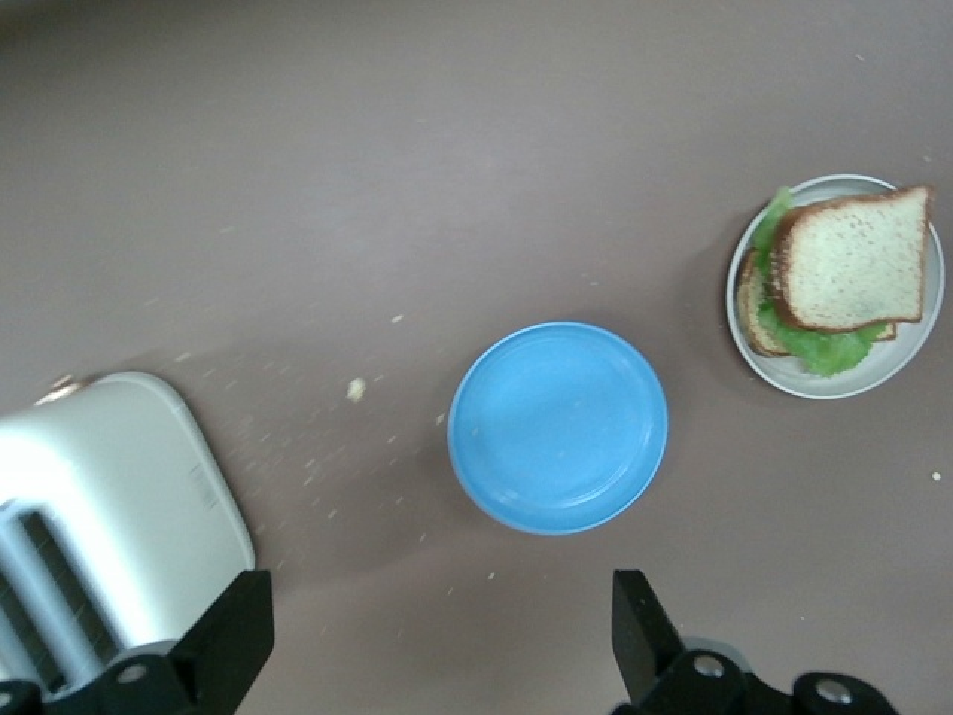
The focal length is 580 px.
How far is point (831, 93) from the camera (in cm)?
50.2
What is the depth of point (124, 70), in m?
0.470
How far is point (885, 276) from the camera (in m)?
0.483
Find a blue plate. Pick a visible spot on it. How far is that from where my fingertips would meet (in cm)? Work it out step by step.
Where the fingertips would meet: at (445, 582), depth: about 16.4 cm
Blue plate: at (557, 431), depth: about 53.8 cm
Ahead = object depth - fingertip depth = 53.8 - 16.4 = 37.4 cm
Right of the fingertips: about 8.1 cm
Down from the fingertips: about 0.0 cm
Distance = sqrt(ahead^2 + right^2 + down^2) = sqrt(37.4^2 + 8.1^2 + 0.0^2) = 38.3 cm
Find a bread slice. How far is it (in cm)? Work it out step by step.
Location: (849, 253)
Edges: (846, 196), (865, 324)
Apparent size = sqrt((865 - 846)^2 + (324 - 196)^2) = 129 px
Physical size: about 10.9 cm
Distance = focal length * physical size / apparent size = 580 * 10.9 / 129 = 49.0 cm
